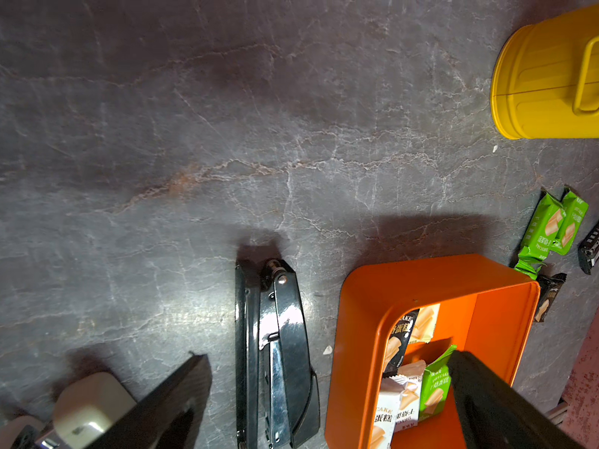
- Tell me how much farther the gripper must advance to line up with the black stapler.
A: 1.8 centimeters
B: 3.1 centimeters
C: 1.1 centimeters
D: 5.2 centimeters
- D
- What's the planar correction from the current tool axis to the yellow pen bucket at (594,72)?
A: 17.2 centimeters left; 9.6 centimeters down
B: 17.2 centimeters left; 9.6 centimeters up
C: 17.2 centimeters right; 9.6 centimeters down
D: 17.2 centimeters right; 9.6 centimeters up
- D
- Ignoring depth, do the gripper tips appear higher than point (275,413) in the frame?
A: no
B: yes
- B
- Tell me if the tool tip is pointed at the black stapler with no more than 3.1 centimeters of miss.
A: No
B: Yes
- A
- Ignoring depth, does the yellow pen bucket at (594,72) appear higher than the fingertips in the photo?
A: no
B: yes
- B
